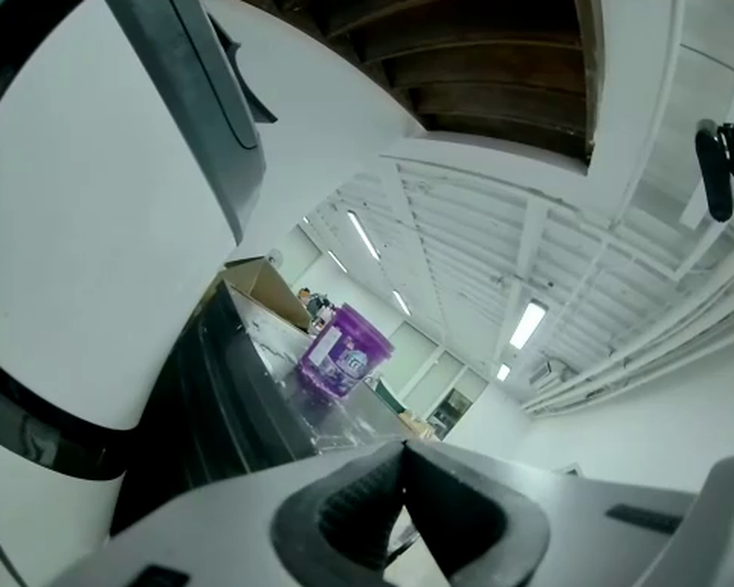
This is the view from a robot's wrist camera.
Need the farther of the spot at pixel <458, 432> and the spot at pixel <435, 363> from the camera.
The spot at pixel <435, 363>.
How far is the spot at pixel <589, 340> from me, looking through this camera?
1.82 m.
Would the purple detergent tub be farther from the viewpoint than the spot at pixel <258, 281>? True or false?
False.
